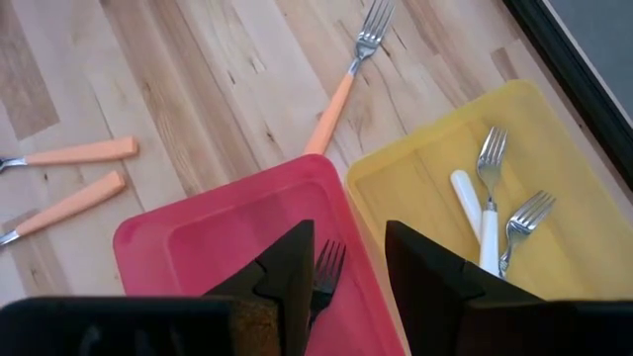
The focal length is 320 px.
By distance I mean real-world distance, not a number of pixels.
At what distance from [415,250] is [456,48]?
331 mm

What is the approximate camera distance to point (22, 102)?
336 millimetres

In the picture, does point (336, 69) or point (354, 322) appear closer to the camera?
point (354, 322)

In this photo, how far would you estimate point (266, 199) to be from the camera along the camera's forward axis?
0.32m

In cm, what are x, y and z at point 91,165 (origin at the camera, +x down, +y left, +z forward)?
(-1.4, 23.2, 32.4)

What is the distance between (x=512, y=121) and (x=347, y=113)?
0.17 meters

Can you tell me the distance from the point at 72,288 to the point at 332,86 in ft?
1.06

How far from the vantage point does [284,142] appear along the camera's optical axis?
328 mm

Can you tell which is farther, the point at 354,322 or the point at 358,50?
the point at 358,50

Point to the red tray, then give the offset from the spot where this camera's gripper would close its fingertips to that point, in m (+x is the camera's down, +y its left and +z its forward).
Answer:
(198, 237), offset (0.038, 0.128, 0.202)

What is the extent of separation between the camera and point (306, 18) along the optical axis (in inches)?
13.86

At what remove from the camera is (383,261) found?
0.31 meters

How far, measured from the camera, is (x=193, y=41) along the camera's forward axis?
0.35 m

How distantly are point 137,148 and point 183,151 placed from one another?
0.05 metres

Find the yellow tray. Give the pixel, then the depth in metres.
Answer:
[564,158], 0.318 metres

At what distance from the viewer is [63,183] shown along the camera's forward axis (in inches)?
12.64

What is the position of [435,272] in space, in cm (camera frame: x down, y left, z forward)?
(2.0, -2.5, 7.0)

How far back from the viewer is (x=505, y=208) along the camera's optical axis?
31.2 centimetres
